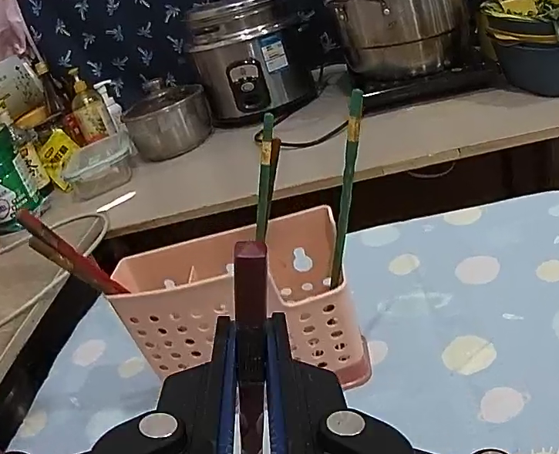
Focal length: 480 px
The depth of point 445,173 is 0.765 m.
Between point 314,267 and point 28,110, the one that lies farther from the camera is point 28,110.
The distance between the lens and point 459,230 is 0.528 m.
When point 425,334 and point 71,284 are compared by distance to the camera, the closer is point 425,334.
Point 287,418 sits 0.078 m from the camera.
Taking depth into account, point 287,418 and point 28,110 are 1.291 m apart.
The actual distance between point 459,230 and point 314,267 is close to 0.222 m.
